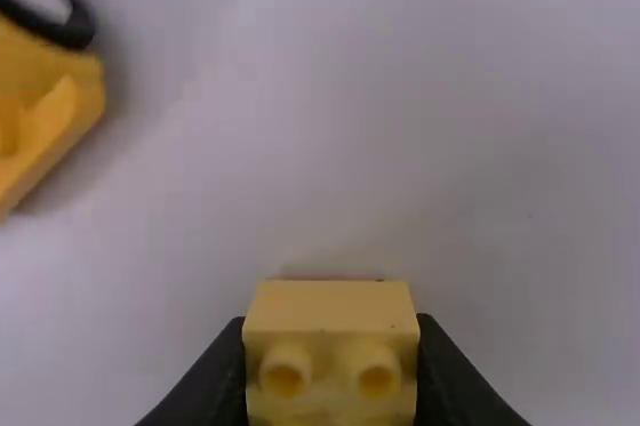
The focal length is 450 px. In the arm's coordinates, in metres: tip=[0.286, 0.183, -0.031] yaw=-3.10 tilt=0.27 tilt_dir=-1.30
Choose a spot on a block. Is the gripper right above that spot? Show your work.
Block: pixel (332, 303)
Where the gripper would land: (333, 341)
Gap right in the image ≈ 0.001 m
Gap up in the image ≈ 0.013 m
Image right, in the arm's axes = (cos(yaw), sin(yaw)) = (cos(-3.10), sin(-3.10)) = (-0.999, -0.042)
Image up, in the arm's axes = (-sin(yaw), cos(yaw)) = (0.042, -0.999)
Move = gap right · image right + gap up · image up = 0.001 · (-0.999, -0.042) + 0.013 · (0.042, -0.999) = (0.000, -0.013) m
New position = tip + move = (0.286, 0.183) + (0.000, -0.013) = (0.286, 0.170) m
Distance to move = √(0.000² + (-0.013)²) = 0.013 m
Lined up (within 0.02 m)? 0.013 < 0.02, so yes
